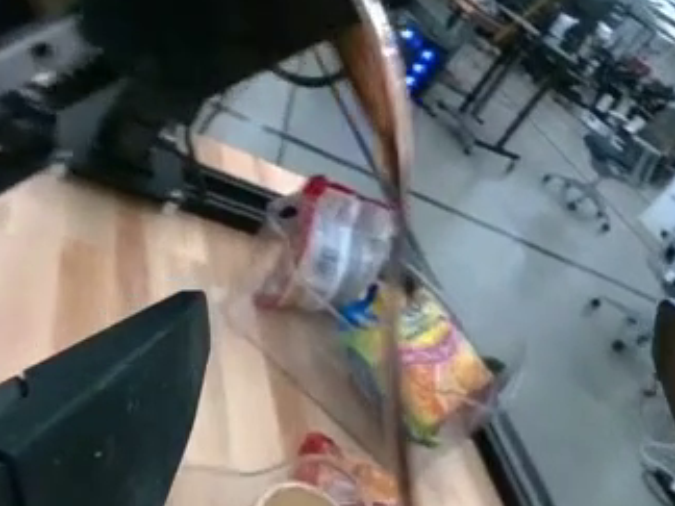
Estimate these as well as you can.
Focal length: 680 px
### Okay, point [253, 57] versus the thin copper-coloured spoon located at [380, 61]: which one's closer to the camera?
The thin copper-coloured spoon located at [380, 61]

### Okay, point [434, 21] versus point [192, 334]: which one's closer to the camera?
Point [192, 334]

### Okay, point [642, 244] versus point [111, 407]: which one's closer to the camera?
Point [111, 407]

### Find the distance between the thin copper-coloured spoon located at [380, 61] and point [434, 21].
Approximately 18 ft

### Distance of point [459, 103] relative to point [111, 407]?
Approximately 19 ft

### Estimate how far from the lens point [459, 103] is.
Approximately 18 ft

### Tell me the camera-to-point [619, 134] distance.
Approximately 17 ft

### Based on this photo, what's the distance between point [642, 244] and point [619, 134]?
Approximately 3 ft

